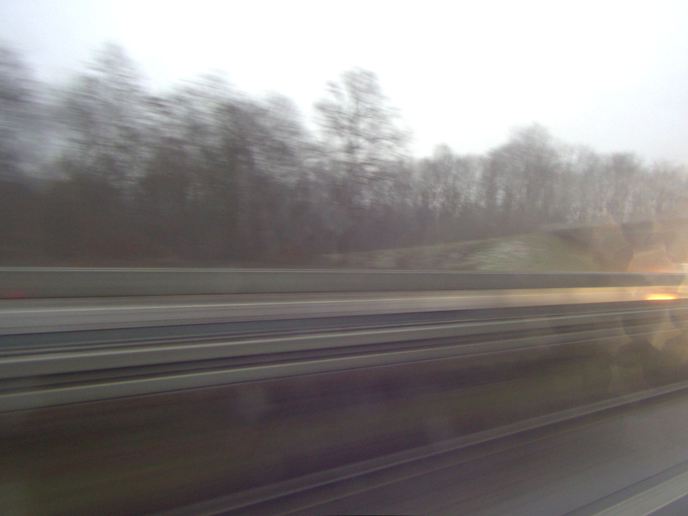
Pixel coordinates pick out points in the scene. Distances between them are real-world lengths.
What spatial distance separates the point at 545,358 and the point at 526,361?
45 centimetres

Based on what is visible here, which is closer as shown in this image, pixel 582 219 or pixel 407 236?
pixel 582 219

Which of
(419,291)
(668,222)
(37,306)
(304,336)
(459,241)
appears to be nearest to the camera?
(37,306)

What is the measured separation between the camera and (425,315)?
16.4 feet

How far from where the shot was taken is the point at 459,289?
179 inches

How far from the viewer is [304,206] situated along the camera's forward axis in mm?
46465

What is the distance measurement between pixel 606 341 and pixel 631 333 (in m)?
0.71

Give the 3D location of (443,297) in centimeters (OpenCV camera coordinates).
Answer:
(112, 43, 471)

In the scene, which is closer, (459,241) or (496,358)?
(496,358)

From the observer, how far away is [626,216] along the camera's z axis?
4054cm

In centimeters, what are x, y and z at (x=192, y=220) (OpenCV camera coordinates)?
(-1150, -273, 3334)

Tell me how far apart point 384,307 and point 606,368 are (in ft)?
9.64

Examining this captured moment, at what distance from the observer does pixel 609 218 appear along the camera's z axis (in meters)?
42.1

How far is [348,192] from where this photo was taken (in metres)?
55.0

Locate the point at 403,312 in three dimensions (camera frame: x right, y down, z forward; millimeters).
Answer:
(692, 604, 4870)

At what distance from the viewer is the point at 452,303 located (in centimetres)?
480

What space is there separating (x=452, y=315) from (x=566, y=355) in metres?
1.95

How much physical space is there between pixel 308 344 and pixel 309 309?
28.2 inches

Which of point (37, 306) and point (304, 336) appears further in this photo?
point (304, 336)

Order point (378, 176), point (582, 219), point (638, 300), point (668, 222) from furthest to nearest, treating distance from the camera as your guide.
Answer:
point (378, 176), point (582, 219), point (668, 222), point (638, 300)

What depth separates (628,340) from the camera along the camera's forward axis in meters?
7.25

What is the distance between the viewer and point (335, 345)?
3706 mm

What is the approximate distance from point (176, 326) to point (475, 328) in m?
2.90
